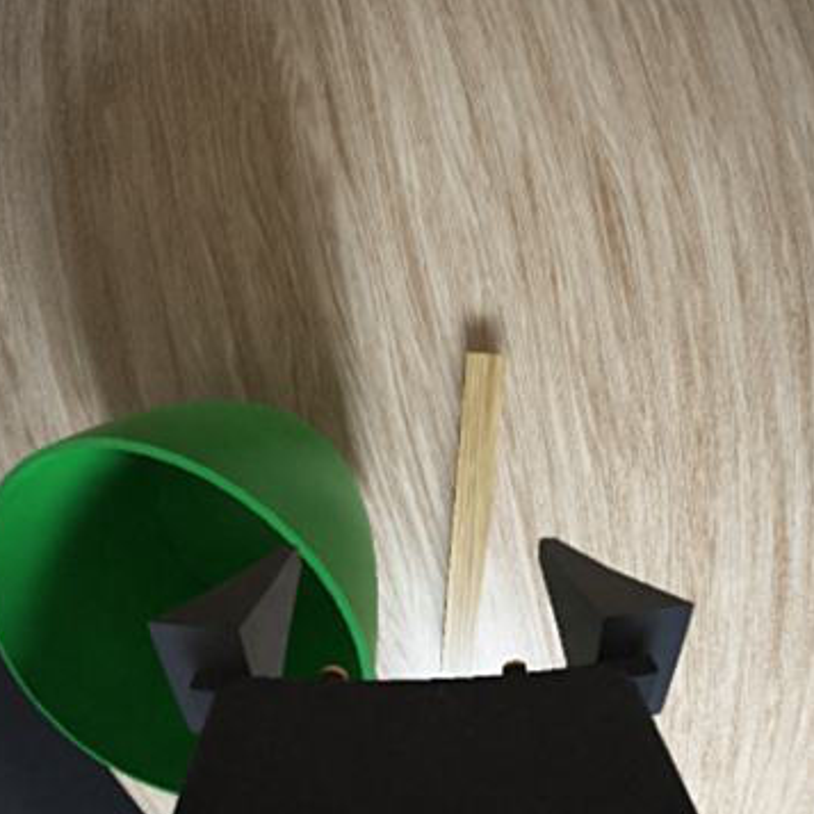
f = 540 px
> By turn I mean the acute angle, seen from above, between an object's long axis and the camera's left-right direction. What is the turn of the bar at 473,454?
87 deg
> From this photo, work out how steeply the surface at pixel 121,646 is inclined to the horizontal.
85 deg
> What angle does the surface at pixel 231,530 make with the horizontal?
0 deg
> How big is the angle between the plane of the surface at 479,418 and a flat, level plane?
0 deg
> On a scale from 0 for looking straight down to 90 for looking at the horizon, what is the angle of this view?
11 deg
